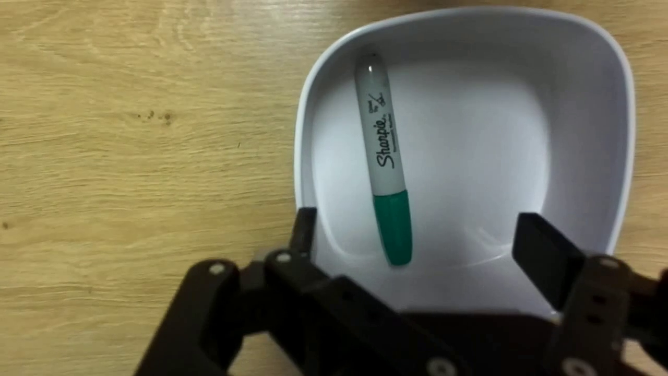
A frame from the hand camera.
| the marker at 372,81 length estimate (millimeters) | 147 |
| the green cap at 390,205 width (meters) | 0.022 |
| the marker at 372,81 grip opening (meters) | 0.022 |
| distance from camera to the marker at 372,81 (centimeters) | 24.0 |
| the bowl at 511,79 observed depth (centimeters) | 25.0 |
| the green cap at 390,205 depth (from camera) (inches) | 10.4 |
